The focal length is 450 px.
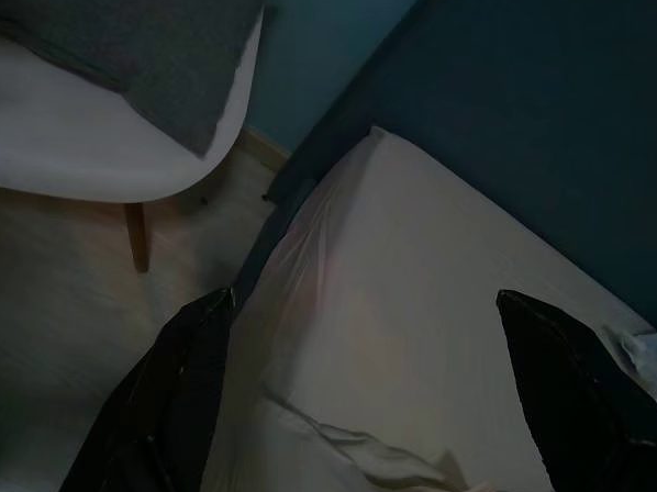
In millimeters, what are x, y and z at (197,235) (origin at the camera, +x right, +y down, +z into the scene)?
(-269, -22, 898)

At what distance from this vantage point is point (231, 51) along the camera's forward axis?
0.442m

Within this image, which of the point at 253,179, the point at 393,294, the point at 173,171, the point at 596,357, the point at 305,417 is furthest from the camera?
the point at 253,179

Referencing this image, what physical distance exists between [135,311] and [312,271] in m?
0.476

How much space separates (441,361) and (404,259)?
13.1 centimetres

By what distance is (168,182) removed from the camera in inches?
17.78

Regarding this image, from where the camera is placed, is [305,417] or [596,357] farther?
[305,417]

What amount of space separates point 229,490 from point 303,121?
2.270 ft

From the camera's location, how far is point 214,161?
1.534ft

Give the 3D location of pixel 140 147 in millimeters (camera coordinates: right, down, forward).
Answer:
(-190, -99, 441)

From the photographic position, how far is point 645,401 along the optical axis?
71mm

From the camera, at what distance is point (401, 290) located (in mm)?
532

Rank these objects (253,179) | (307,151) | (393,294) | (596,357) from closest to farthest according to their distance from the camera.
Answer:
(596,357)
(393,294)
(307,151)
(253,179)

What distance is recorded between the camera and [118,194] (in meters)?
0.439

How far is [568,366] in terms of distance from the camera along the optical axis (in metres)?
0.081

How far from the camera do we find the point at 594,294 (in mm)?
825

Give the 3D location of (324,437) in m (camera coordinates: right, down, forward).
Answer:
(-0.004, 0.169, 0.388)

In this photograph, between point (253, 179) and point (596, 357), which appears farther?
point (253, 179)

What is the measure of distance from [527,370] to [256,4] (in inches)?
19.09

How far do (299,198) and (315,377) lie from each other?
1.439 feet

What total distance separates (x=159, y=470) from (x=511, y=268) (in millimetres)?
725

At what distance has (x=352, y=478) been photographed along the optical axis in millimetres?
359
